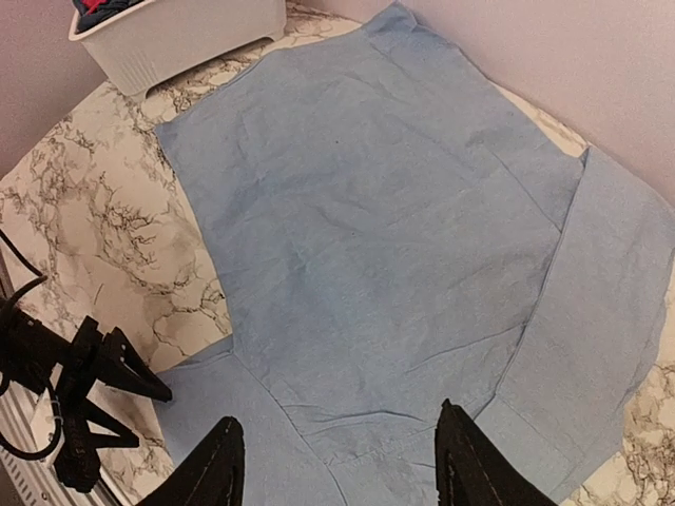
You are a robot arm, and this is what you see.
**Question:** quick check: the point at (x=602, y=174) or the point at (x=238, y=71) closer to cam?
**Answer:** the point at (x=602, y=174)

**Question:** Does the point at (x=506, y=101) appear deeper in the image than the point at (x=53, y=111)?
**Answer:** no

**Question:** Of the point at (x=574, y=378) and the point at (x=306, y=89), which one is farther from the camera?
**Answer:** the point at (x=306, y=89)

